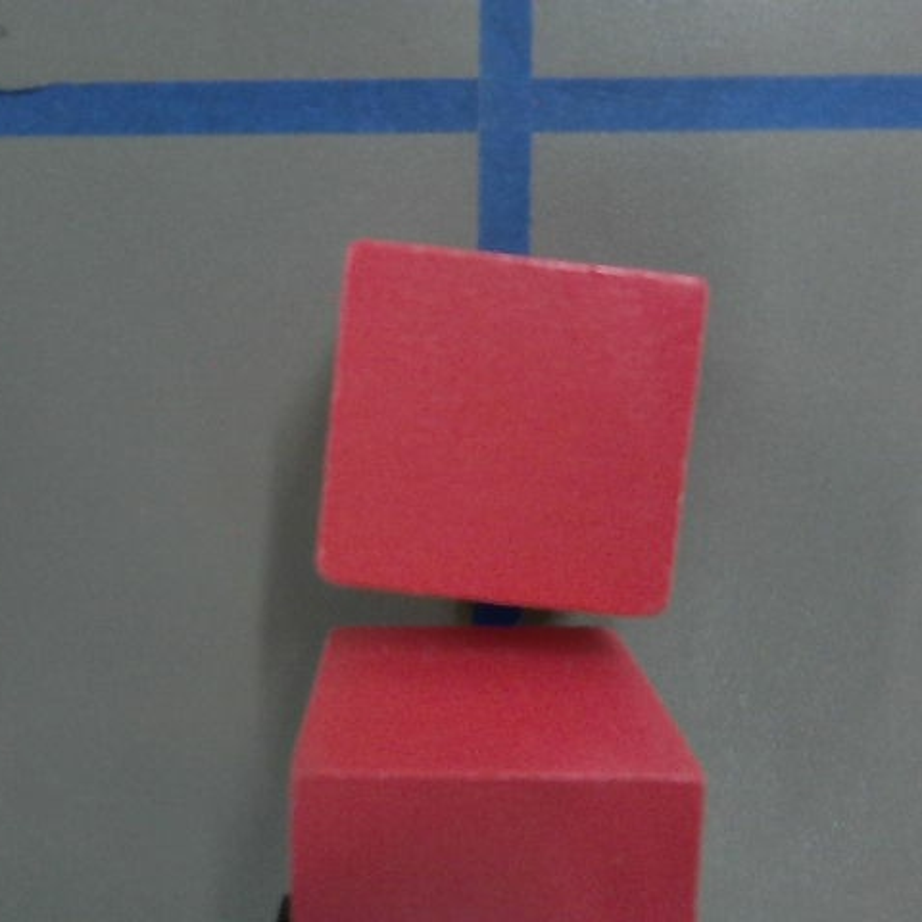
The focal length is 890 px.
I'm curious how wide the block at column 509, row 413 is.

5.1 cm.

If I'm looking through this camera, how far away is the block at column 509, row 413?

12.6 cm.

